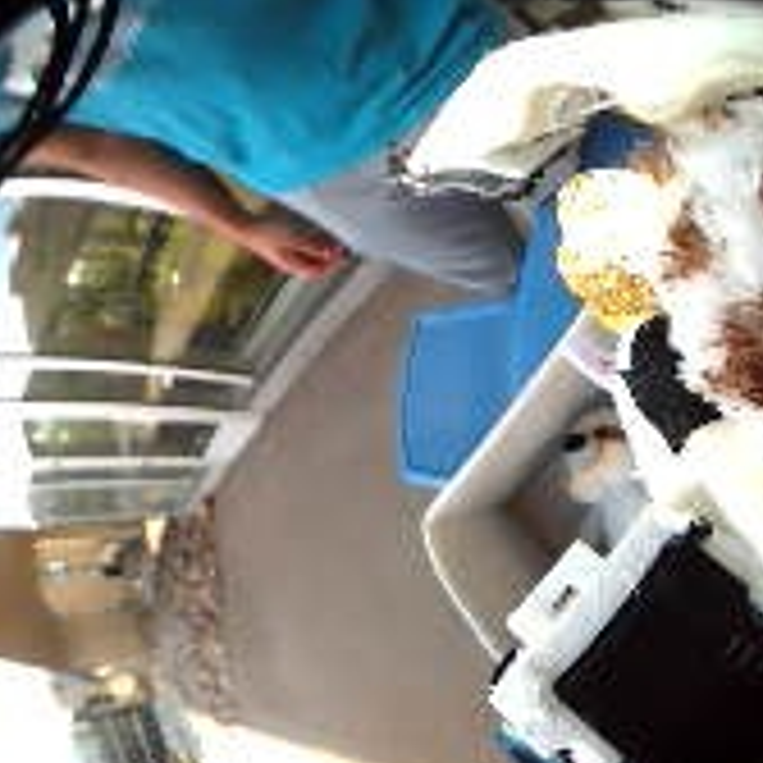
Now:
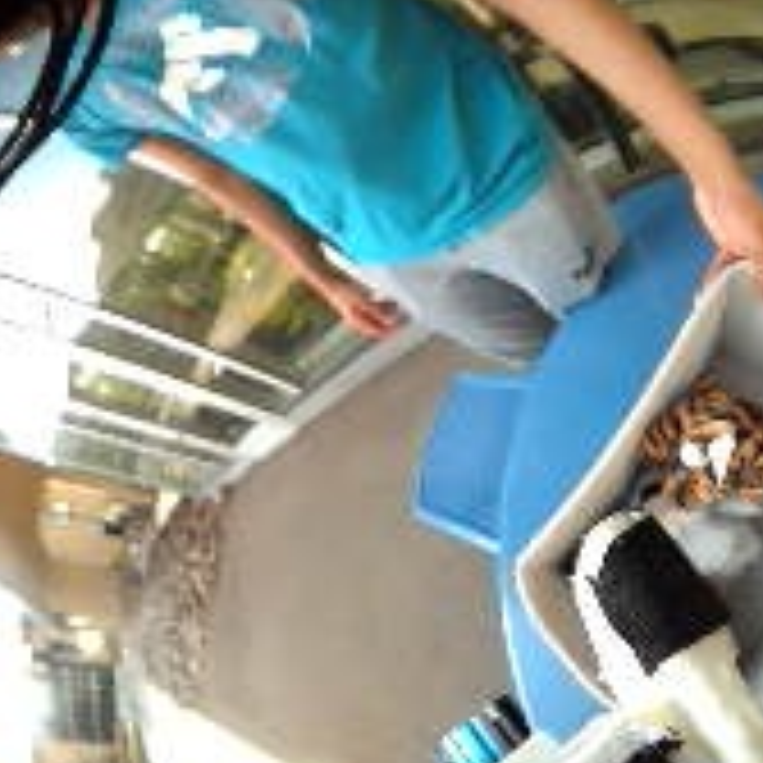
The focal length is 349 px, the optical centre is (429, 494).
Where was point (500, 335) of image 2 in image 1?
[461, 254]
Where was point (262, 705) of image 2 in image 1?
[302, 705]
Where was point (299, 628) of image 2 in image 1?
[317, 620]
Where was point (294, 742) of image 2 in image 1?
[343, 733]
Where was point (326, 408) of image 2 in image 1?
[285, 392]
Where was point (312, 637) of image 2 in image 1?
[333, 626]
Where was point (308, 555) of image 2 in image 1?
[307, 545]
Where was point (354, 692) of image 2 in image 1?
[388, 671]
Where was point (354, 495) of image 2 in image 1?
[337, 474]
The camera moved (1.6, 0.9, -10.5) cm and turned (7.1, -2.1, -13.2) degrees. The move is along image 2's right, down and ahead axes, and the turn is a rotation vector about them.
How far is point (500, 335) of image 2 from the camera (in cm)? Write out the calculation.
Match in image 1: (461, 254)
Lens distortion: too large to triangulate
Depth by eye ≈ 66.9 cm
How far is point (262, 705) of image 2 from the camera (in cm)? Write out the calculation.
Match in image 1: (302, 705)
Lens distortion: too large to triangulate
Depth by eye ≈ 248.9 cm
